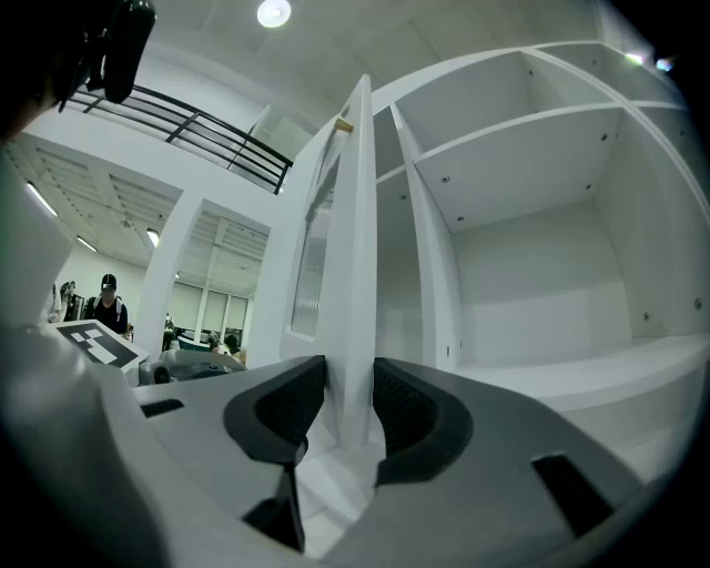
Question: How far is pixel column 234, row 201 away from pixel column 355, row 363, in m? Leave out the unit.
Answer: 2.00

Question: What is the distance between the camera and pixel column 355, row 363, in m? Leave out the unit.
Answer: 0.09

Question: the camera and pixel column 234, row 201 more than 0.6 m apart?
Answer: yes

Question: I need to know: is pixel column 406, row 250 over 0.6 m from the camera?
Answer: no

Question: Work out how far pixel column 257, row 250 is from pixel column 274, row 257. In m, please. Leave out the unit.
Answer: 1.58

